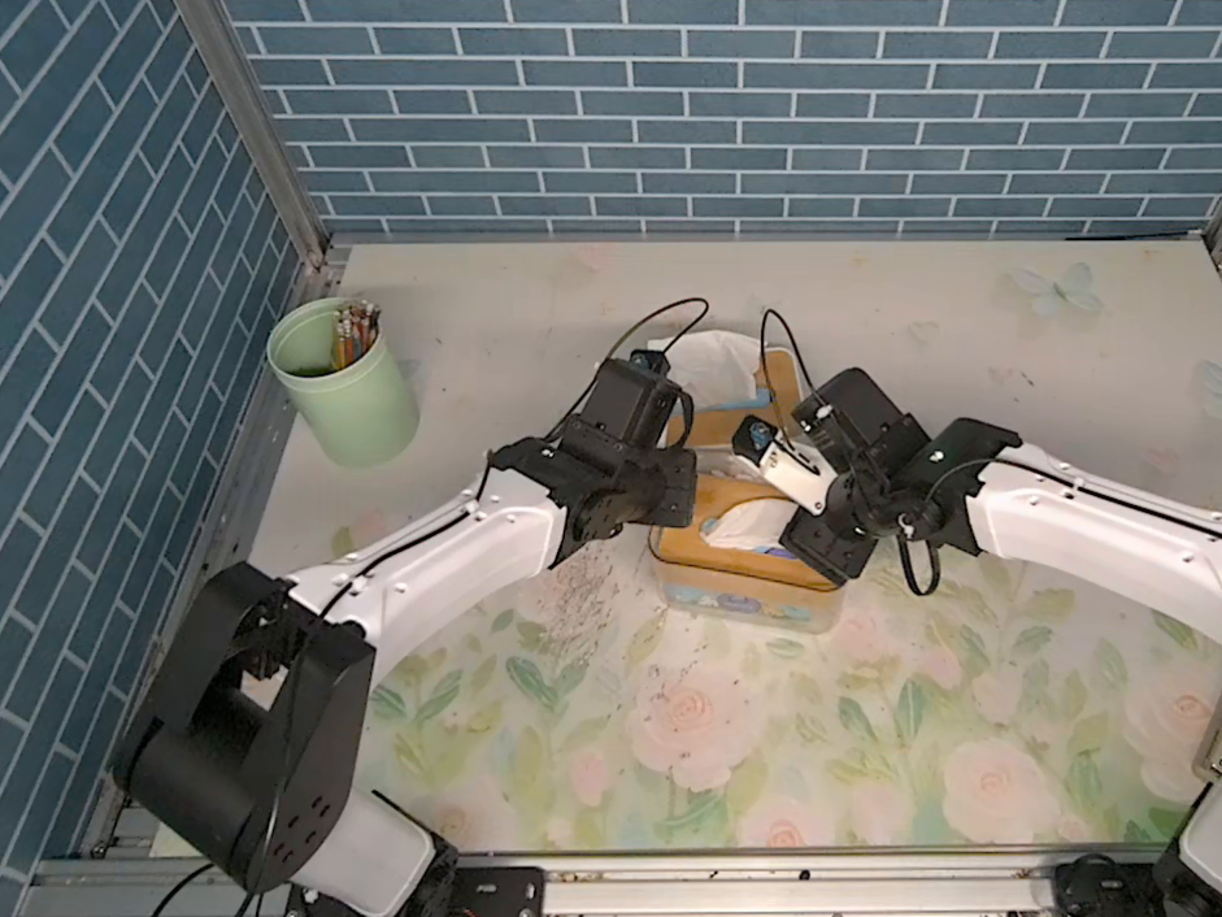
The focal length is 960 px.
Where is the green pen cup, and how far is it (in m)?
(361, 411), 0.926 m
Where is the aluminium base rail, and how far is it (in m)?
(978, 916), 0.768 m
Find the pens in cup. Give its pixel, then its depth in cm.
(353, 327), 90.6 cm
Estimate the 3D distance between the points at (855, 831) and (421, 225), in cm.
88.2
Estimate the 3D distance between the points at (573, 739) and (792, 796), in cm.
19.7
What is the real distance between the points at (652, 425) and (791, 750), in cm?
34.2
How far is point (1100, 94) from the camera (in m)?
1.100
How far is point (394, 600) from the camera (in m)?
0.494
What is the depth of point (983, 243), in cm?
127.6
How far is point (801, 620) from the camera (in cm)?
90.4
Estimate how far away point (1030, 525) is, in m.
0.571
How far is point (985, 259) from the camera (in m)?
1.236
